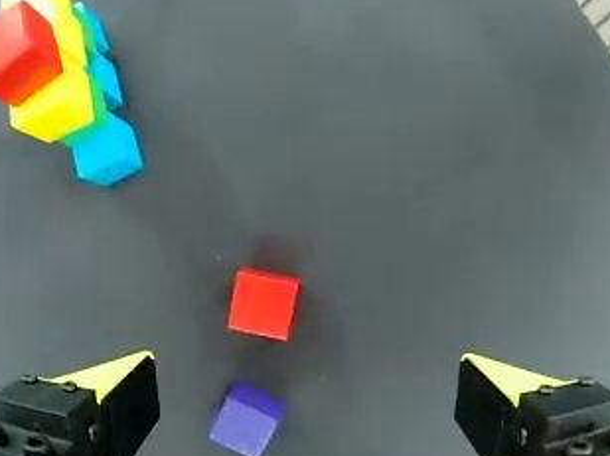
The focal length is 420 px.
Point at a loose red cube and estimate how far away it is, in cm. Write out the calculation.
Position in the image: (261, 303)
Opposite edges: (232, 298), (296, 310)
Span in the image = √((296 - 232)² + (310 - 298)²) = 65 px
Actual span ≈ 3.3 cm
Distance from the camera = focal length × actual span / span in the image = 420 × 3.3 / 65 = 21.3 cm
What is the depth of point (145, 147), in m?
0.241
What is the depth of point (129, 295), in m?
0.234
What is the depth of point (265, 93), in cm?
24.2
